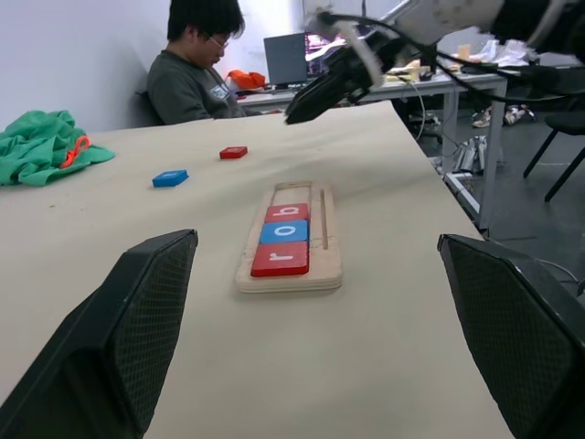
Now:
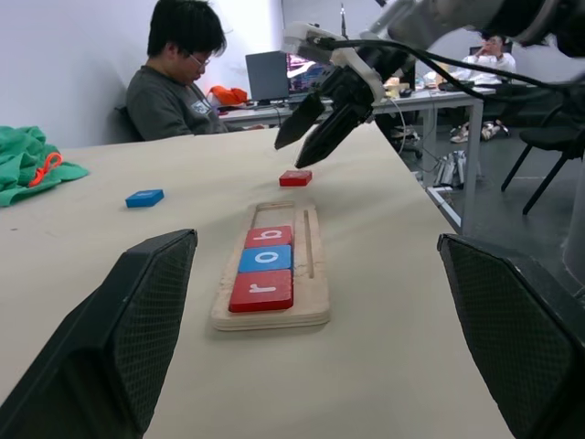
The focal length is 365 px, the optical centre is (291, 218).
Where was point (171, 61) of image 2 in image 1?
[191, 45]
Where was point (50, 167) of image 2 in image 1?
[80, 150]
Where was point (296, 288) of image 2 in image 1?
[312, 257]
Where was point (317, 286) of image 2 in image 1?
[331, 256]
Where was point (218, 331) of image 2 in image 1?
[241, 293]
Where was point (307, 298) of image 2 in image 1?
[321, 266]
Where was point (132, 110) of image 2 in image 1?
[152, 94]
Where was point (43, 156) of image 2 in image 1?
[73, 140]
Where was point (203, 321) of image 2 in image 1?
[227, 285]
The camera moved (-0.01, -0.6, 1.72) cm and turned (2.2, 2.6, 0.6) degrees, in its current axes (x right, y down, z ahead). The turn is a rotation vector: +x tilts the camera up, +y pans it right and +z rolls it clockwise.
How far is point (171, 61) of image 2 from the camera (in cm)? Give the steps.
Same point in image 1: (191, 45)
Lens distortion: small
With the camera's turn undone = (191, 45) rotated by (-2.2, -2.6, -0.6) degrees = (173, 61)
Shift in x = 173 - 171 = 2 px, too small to triangulate
Depth ≈ 95.6 cm
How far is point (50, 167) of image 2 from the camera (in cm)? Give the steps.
Same point in image 1: (80, 150)
Lens distortion: small
With the camera's turn undone = (80, 150) rotated by (-2.2, -2.6, -0.6) degrees = (58, 165)
Shift in x = 58 - 50 = 8 px, too small to triangulate
Depth ≈ 51.4 cm
